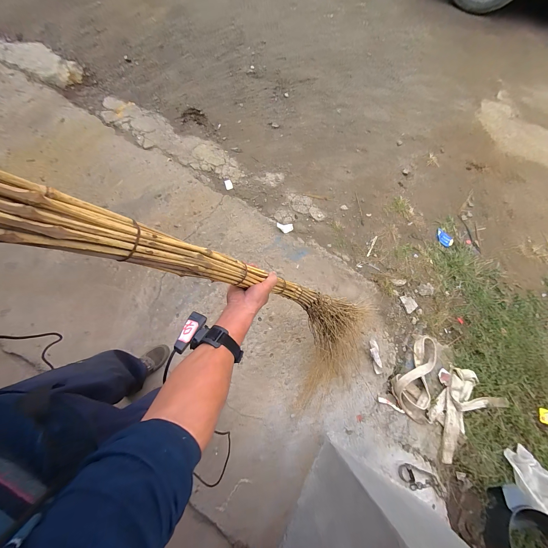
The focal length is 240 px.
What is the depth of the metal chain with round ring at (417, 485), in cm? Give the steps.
Edges: (397, 467), (436, 485)
Actual span ~ 19.2 cm
Span in pixels = sqrt((436 - 397)**2 + (485 - 467)**2) = 43 px
Depth = focal length * actual span / span in pixels = 240 * 19.2 / 43 = 107.2 cm
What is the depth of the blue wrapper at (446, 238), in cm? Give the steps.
Edges: (436, 231), (452, 245)
Actual span ~ 13.4 cm
Span in pixels = sqrt((452 - 436)**2 + (245 - 231)**2) = 21 px
Depth = focal length * actual span / span in pixels = 240 * 13.4 / 21 = 153.1 cm
